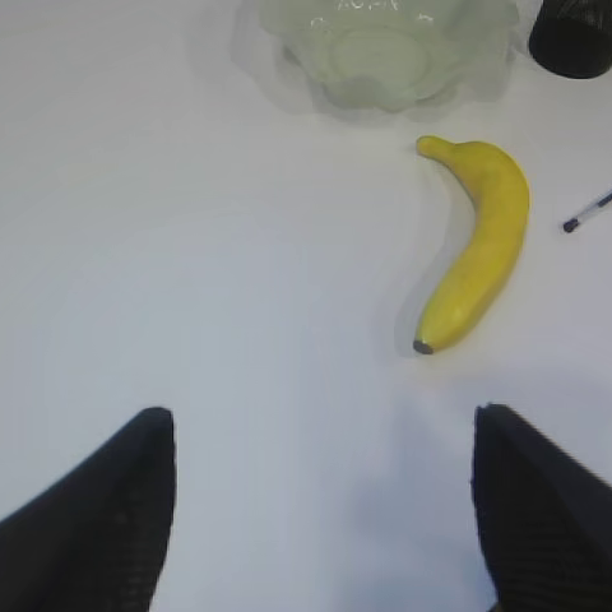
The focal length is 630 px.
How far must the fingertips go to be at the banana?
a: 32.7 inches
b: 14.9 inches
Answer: b
